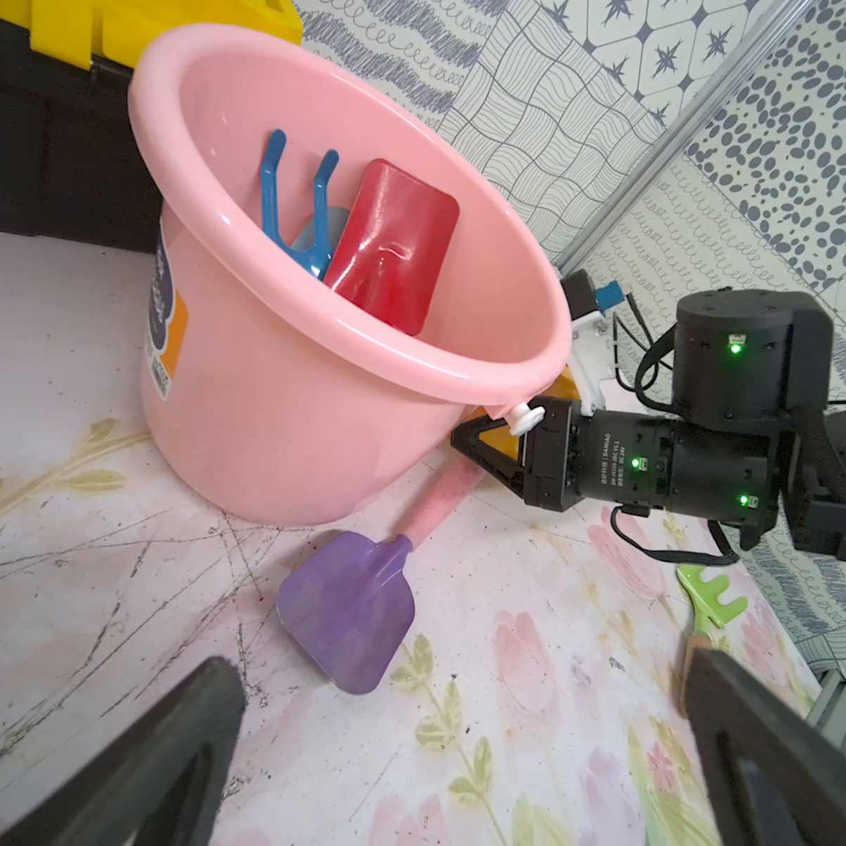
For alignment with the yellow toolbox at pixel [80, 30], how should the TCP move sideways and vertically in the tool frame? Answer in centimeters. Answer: Left 17.8 cm, up 13.7 cm
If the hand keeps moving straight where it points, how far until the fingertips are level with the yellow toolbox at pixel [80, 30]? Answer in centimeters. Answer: 20.9 cm
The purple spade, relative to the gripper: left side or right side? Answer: Left
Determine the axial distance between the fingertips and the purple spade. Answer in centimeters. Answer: 14.1 cm
